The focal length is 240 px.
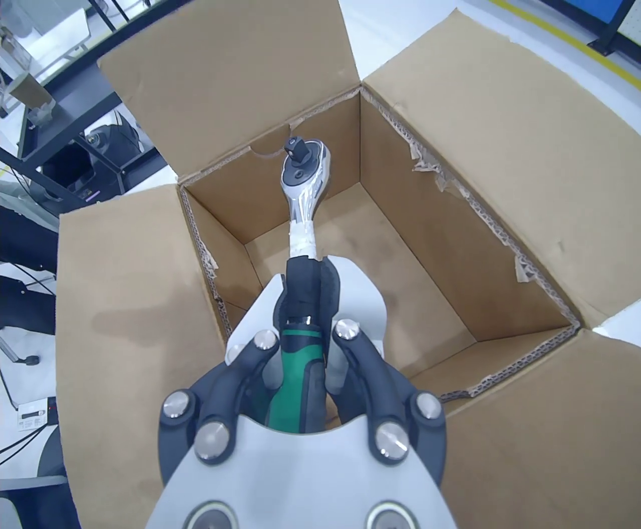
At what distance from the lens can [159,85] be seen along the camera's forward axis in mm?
207

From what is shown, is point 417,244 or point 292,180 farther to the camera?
point 417,244

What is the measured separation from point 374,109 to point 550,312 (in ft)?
0.767

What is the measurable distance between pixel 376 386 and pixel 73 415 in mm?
214

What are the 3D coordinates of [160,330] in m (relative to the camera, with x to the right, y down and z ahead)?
(-0.123, 0.055, 0.189)

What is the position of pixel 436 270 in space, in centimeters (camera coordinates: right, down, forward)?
(15.1, 1.2, 29.8)

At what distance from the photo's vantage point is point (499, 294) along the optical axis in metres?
0.207

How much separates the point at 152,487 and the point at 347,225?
0.339m

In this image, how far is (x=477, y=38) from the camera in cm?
21.6

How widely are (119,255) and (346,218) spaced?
11.27 inches

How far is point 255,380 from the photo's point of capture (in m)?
0.077

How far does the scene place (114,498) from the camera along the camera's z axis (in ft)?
0.446

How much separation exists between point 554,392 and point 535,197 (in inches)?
5.30

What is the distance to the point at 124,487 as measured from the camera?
0.140 metres

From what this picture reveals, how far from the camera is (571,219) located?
0.520 ft

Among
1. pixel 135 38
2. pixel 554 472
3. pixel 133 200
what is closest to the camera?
pixel 554 472

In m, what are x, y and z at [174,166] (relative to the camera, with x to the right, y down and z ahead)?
(-0.145, -0.097, 0.243)

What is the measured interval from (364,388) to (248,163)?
0.260 metres

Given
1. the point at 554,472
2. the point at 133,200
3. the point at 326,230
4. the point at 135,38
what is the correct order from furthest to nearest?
the point at 326,230, the point at 133,200, the point at 135,38, the point at 554,472

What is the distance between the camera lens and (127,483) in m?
0.141

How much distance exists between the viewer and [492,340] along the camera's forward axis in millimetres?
251

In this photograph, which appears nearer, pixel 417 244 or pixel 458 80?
pixel 458 80

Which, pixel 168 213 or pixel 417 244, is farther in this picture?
pixel 417 244
